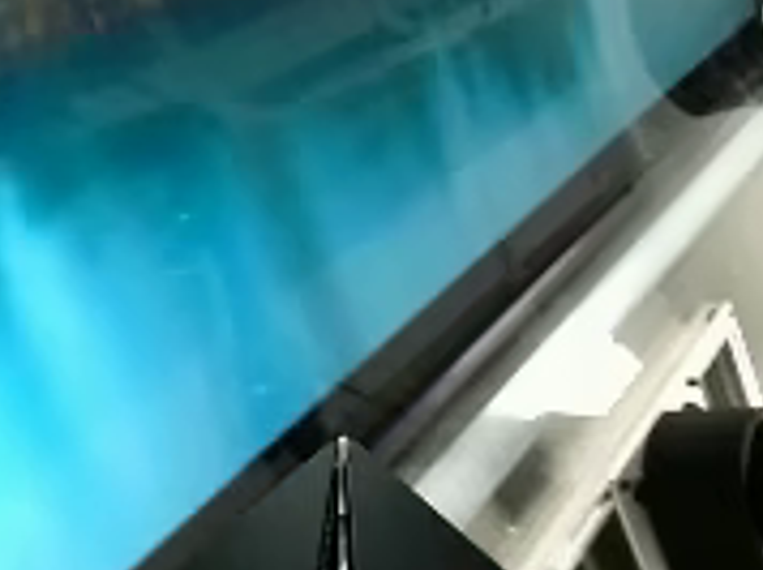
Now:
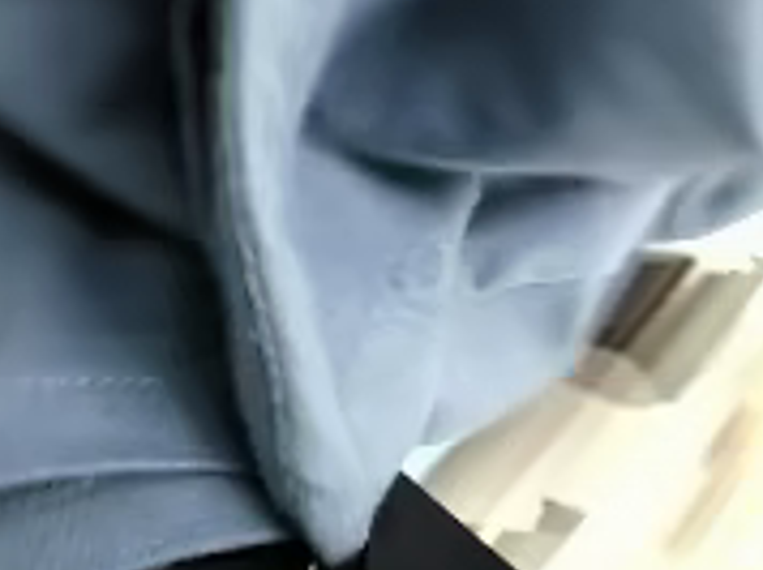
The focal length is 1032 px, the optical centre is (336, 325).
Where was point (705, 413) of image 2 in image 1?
[496, 448]
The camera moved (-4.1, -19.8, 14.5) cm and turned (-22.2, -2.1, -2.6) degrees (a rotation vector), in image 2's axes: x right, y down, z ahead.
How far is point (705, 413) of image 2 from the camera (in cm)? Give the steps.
Match in image 1: (496, 448)
Lens distortion: small
With the camera's turn undone = (496, 448) rotated by (22.2, 2.1, 2.6) degrees = (544, 49)
Shift in y = 49 - 413 = -364 px
Pixels from centre = 49 - 325 = -276 px
Depth = (focal length · move down - pixels from centre · move ahead) / shift = (1032 · (-19.8) - (-276) · 14.5) / (-364) = (-20433.6 - (-4002)) / (-364) = -16431.6 / (-364) = 45.1 cm
